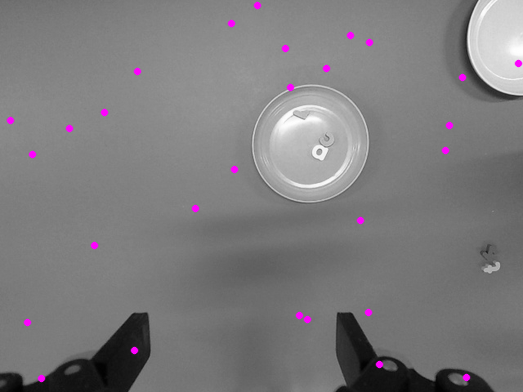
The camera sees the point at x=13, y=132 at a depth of 22.1in.
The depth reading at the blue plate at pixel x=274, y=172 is 21.8in.
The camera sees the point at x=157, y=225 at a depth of 23.0in.
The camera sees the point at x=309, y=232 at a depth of 23.0in.
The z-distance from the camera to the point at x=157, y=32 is 20.8in.
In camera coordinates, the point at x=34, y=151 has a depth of 22.3in.
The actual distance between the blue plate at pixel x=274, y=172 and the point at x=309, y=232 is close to 5.1in.
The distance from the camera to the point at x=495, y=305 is 23.8in.
